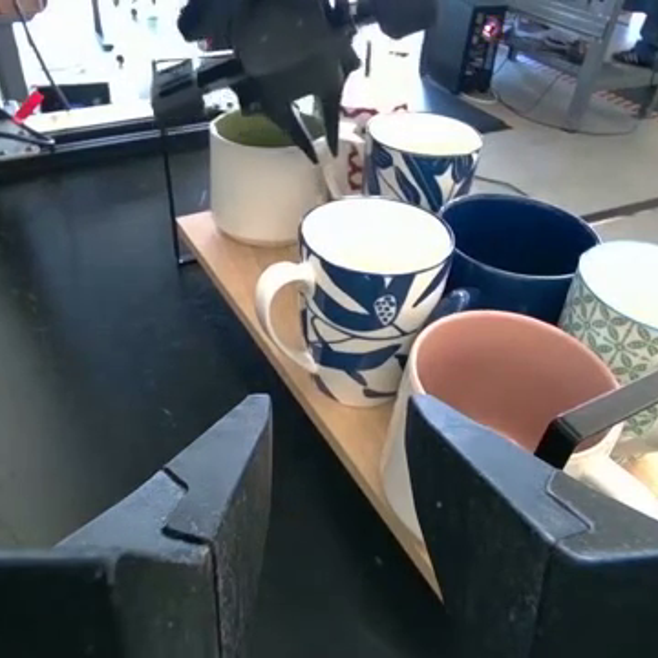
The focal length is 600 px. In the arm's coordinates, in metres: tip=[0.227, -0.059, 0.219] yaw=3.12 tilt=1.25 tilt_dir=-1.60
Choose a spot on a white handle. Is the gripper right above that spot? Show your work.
White handle: pixel (286, 273)
Where the gripper would land: below the picture
Gap right in the picture ~ -0.012 m
Gap up in the picture ~ 0.182 m
Picture right, in the arm's axes = (cos(yaw), sin(yaw)) = (cos(3.12), sin(3.12)) = (-1.000, 0.022)
Picture up, in the arm's axes = (-sin(yaw), cos(yaw)) = (-0.022, -1.000)
Move = gap right * picture right + gap up * picture up = -0.012 * (-1.000, 0.022) + 0.182 * (-0.022, -1.000) = (0.008, -0.182) m
Target = tip + move = (0.227, -0.059) + (0.008, -0.182) = (0.235, -0.241) m
Distance to move = sqrt(0.008**2 + (-0.182)**2) = 0.182 m
Lined up (within 0.02 m)? 0.182 >= 0.02, so no
